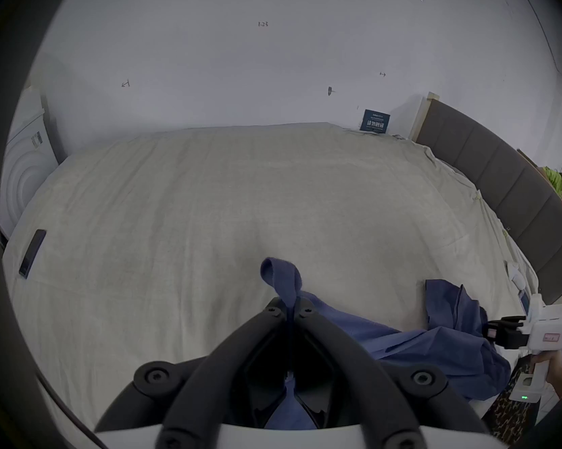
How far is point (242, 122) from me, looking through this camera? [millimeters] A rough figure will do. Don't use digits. eight hundred fifteen millimetres
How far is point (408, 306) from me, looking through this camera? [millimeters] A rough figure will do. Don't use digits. two hundred seventy-five millimetres
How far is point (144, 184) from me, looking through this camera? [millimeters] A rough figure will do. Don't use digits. four hundred twenty-five millimetres
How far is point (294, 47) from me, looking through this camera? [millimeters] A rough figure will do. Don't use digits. five hundred eighty-two millimetres
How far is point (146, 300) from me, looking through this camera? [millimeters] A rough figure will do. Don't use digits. two hundred forty-three millimetres
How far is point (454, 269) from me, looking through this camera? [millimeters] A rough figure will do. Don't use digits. three hundred twenty-two millimetres
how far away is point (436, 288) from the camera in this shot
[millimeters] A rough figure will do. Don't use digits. two hundred seventy-one millimetres
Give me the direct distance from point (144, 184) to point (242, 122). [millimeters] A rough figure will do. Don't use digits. five hundred seventy-two millimetres
